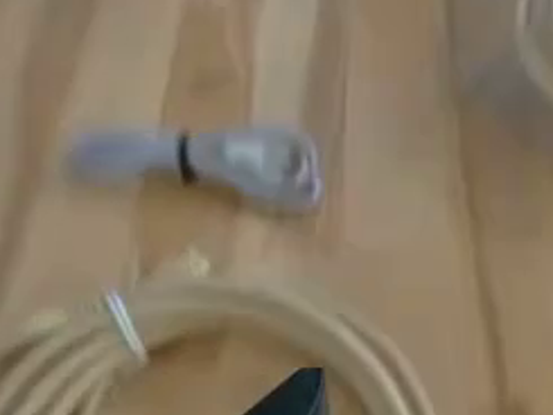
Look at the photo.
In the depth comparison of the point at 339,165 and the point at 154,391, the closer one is the point at 154,391.
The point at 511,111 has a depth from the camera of 34.1 cm.
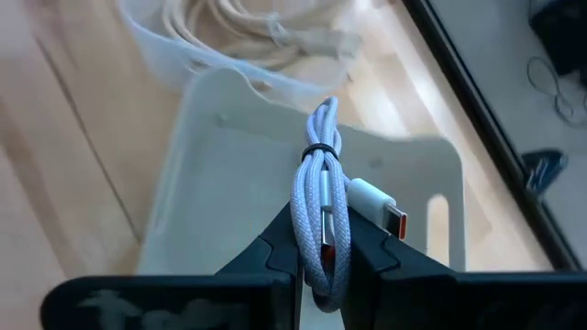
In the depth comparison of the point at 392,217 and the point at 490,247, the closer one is the point at 392,217.
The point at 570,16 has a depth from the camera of 189.4 cm.
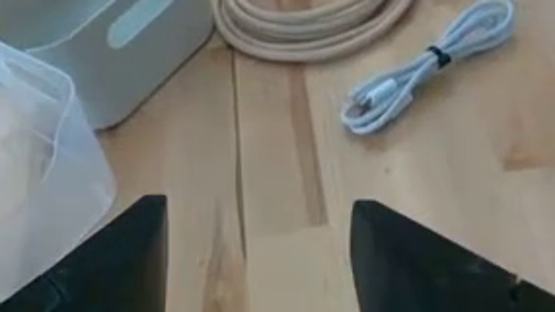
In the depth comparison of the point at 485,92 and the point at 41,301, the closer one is the point at 41,301.
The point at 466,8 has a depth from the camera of 40.2 cm.
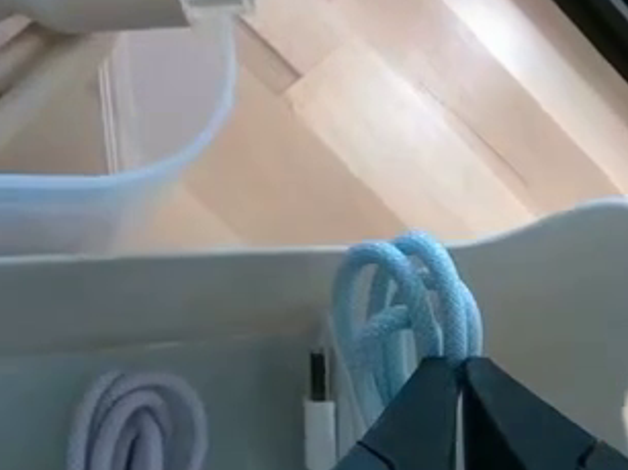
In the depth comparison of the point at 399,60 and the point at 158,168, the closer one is the point at 158,168.
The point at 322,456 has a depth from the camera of 16.4 cm.
